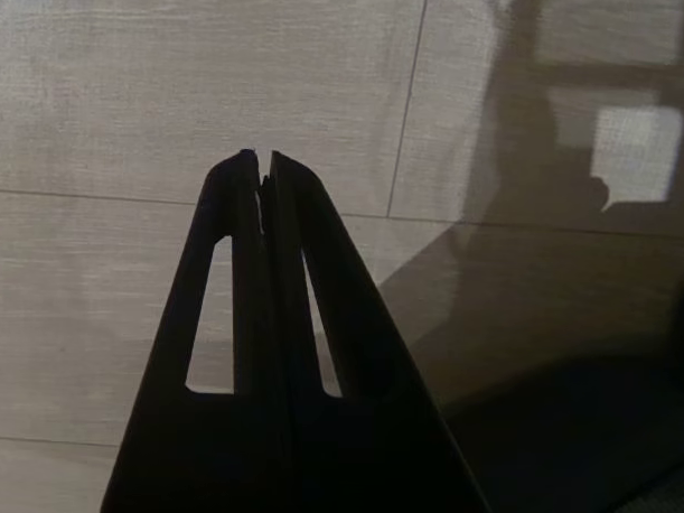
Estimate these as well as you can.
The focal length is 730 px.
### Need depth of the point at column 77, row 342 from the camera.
48.4 centimetres

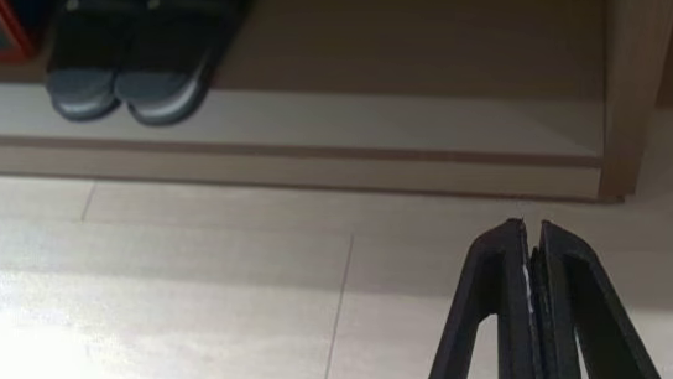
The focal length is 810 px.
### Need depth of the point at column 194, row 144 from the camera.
89.4 centimetres

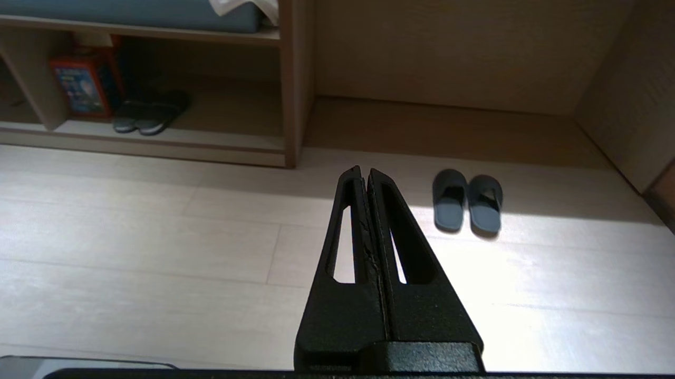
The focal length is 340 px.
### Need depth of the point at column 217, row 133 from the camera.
117.1 centimetres

